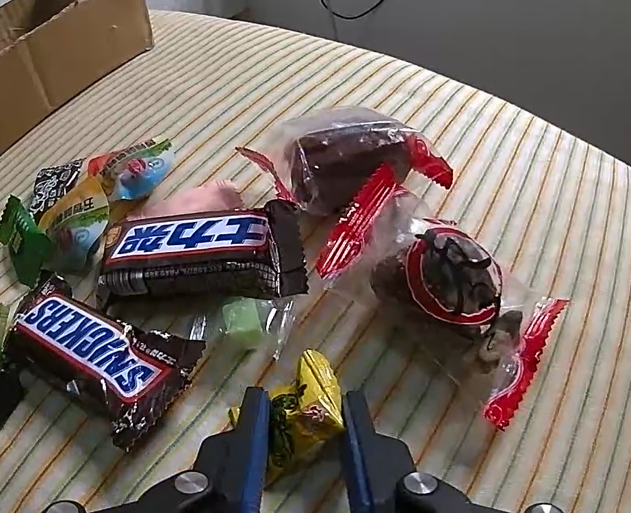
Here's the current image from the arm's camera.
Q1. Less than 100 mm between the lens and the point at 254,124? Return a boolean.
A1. false

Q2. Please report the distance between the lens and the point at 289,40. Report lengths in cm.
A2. 27.1 cm

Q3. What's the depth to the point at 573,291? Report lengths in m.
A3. 0.150 m

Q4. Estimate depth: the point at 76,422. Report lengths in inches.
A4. 4.6 in

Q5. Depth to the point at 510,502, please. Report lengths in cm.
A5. 10.4 cm

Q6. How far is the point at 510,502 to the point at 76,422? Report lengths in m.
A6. 0.143 m

